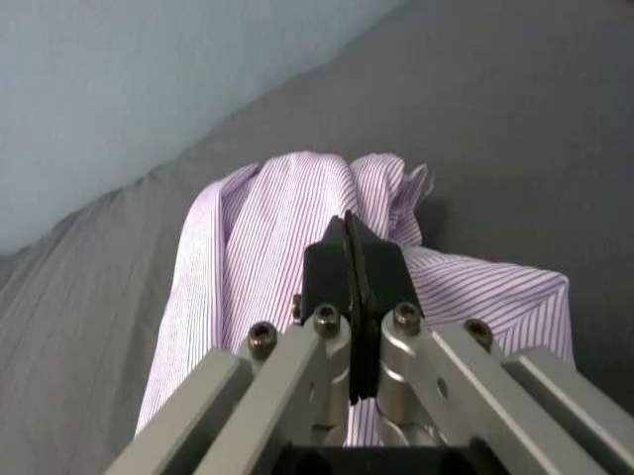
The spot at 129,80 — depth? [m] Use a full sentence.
The image puts the spot at 129,80 at a depth of 0.514 metres.
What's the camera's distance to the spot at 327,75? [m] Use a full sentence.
Relative to the camera, the spot at 327,75 sits at a depth of 0.424 metres.
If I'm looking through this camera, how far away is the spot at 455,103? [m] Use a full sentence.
From where the picture was taken, the spot at 455,103 is about 0.282 metres away.
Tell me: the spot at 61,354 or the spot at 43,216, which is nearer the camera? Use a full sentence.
Between the spot at 43,216 and the spot at 61,354, the nearer to the camera turns out to be the spot at 61,354.
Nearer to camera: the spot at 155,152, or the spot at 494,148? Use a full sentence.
Between the spot at 155,152 and the spot at 494,148, the one more in the foreground is the spot at 494,148.
